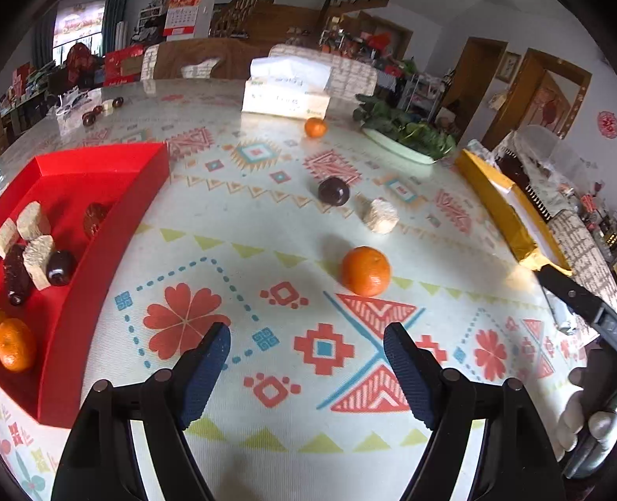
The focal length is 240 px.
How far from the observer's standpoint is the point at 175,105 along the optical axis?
0.336 metres

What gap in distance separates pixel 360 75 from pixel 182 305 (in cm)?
93.7

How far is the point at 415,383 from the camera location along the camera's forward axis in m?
0.071

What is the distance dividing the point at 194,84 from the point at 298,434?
2.254 feet

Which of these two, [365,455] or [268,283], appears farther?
[268,283]

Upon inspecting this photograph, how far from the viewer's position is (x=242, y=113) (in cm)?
34.0

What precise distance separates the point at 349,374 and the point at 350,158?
269 mm

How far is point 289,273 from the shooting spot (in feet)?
0.540

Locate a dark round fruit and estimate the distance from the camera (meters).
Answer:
[334, 190], 0.210 meters

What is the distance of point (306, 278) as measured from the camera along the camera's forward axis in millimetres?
165

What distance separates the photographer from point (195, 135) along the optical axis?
266 mm

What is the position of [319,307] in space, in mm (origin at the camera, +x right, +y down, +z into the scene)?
(7, 37, 153)

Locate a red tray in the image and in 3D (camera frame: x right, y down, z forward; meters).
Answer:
(108, 216), at (-0.126, -0.023, 0.113)

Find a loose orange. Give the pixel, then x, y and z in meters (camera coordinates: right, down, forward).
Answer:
[366,271], at (0.037, 0.013, 0.150)

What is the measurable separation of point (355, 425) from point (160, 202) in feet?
0.729

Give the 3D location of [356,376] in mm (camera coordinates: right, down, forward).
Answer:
(29, 75, 128)

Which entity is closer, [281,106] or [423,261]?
[423,261]

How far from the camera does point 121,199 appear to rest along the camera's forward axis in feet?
0.410

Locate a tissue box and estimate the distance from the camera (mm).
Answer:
(287, 96), 326 mm

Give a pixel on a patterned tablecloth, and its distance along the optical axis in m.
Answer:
(269, 239), 0.180 m

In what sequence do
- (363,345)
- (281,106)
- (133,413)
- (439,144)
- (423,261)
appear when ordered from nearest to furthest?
(133,413)
(363,345)
(423,261)
(281,106)
(439,144)

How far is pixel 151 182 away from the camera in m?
0.168
